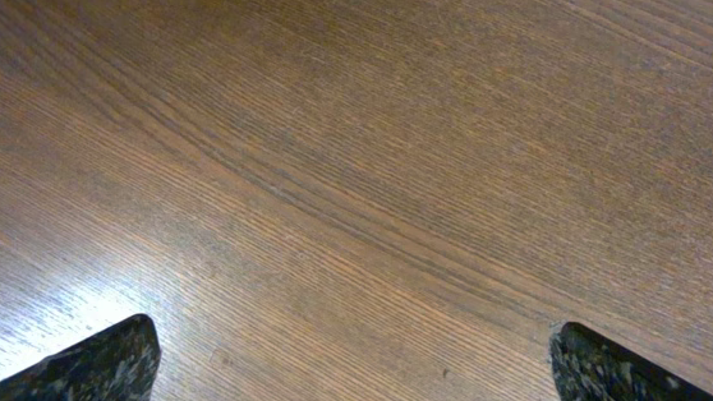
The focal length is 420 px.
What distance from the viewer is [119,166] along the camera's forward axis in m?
0.257

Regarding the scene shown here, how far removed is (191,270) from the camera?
246mm

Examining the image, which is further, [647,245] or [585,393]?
[647,245]

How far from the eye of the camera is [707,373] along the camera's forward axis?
0.202 m

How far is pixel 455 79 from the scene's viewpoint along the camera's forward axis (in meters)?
0.230

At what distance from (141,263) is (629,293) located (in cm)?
27.3

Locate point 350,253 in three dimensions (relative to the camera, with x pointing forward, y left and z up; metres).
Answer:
(0.232, 0.003, -0.029)

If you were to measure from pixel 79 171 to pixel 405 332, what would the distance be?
0.728 feet

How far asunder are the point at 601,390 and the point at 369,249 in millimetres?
157

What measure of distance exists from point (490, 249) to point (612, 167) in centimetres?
7.8

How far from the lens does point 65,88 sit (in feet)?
0.874

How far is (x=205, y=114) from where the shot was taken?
0.823ft

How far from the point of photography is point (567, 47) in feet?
0.730

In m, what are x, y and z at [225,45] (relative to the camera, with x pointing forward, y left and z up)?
(0.252, 0.080, 0.095)

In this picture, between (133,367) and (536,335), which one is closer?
(133,367)

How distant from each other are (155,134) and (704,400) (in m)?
0.271

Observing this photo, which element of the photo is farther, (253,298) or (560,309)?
(253,298)

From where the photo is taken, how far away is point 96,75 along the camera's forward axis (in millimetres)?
264

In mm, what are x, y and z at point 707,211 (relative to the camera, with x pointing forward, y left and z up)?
(207, -180, -6)

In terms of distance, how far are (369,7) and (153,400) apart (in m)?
0.262

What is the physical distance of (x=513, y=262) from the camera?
0.219 m
